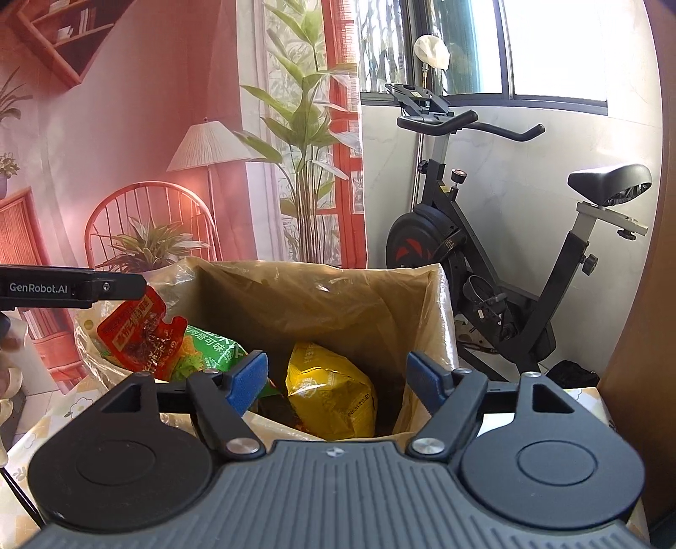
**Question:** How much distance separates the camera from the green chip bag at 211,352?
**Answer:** 9.4 inches.

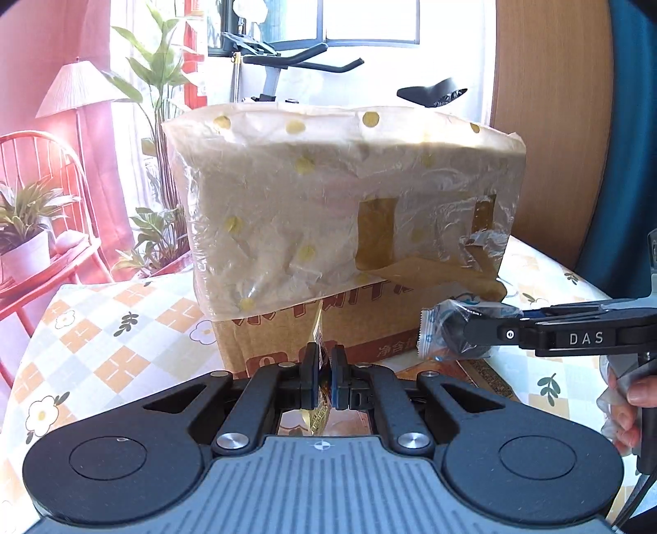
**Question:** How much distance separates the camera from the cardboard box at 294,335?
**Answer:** 9.5 inches.

